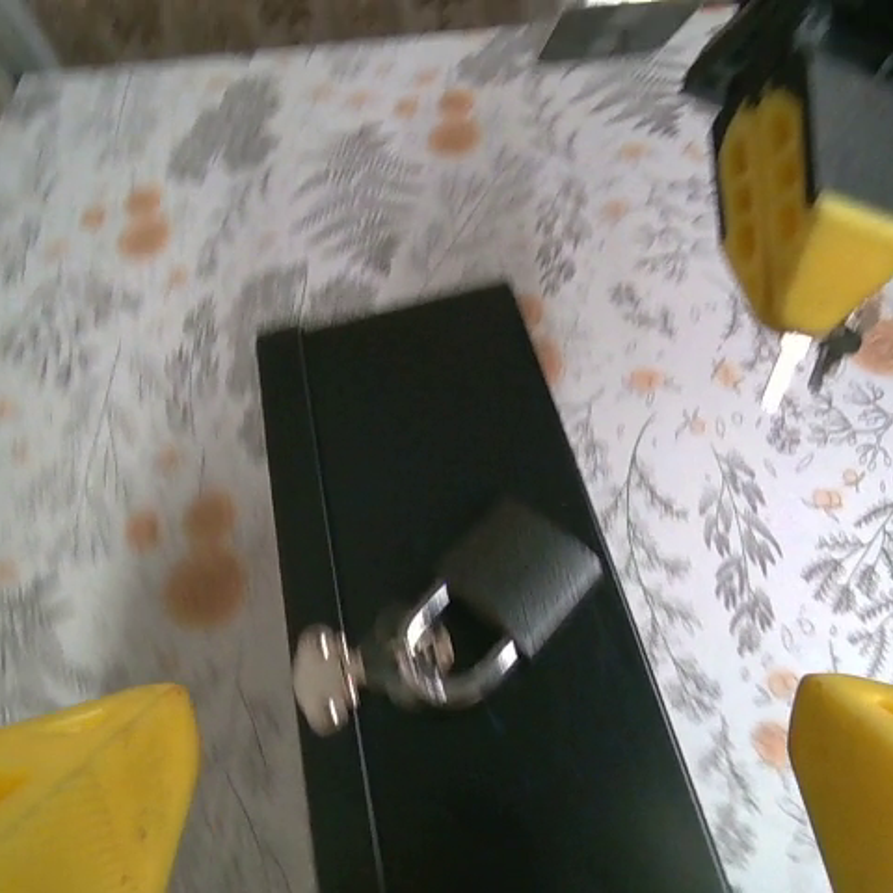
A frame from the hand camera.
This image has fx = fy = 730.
Should the hand be moved left or right to match up with the box near column 417, row 430? -> left
What distance along the pointing axis separates the jaws from the box near column 417, row 430? Give it in centimeters. Roughly is fine. -> 12
Tell me the gap between the fingertips and the padlock near column 510, row 586. Give it in centimeters. Roughly is fine. -> 8
